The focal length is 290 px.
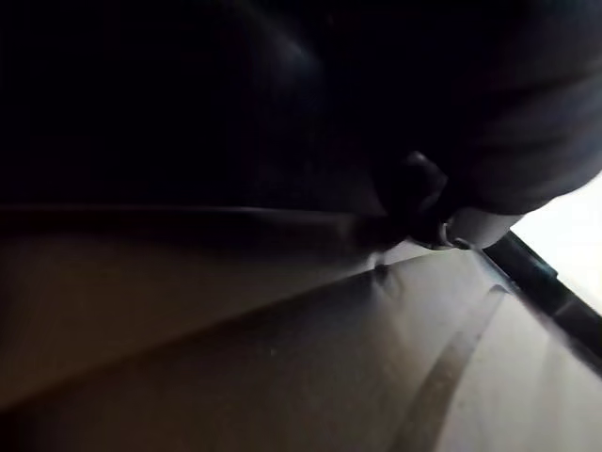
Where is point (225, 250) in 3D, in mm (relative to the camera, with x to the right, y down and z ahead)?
(-18, 2, 63)

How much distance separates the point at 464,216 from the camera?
92mm

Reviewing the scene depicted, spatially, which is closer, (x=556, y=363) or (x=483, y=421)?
(x=483, y=421)

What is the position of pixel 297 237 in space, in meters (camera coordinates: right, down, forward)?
(-0.003, -0.001, 0.080)

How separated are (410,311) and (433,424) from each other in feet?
0.104

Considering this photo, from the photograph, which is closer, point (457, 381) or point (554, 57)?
point (554, 57)

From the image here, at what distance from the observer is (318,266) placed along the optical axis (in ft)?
0.263

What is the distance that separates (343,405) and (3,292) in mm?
60

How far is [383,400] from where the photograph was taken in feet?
0.230

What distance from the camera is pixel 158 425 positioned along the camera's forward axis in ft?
0.135

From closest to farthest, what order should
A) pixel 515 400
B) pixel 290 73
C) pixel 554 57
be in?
1. pixel 554 57
2. pixel 290 73
3. pixel 515 400

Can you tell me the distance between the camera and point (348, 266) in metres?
0.090

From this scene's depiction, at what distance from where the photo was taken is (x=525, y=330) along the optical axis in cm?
13.7

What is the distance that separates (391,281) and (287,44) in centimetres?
7.6

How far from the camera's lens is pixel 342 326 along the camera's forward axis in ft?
0.245

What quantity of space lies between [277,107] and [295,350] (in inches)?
2.38

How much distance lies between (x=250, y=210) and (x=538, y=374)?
136mm

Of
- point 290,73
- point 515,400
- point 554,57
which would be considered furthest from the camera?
point 515,400

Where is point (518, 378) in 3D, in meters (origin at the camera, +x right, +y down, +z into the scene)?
(0.081, 0.052, 0.113)

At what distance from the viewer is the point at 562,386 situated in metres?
0.128

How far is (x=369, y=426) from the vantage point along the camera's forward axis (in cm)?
6.3
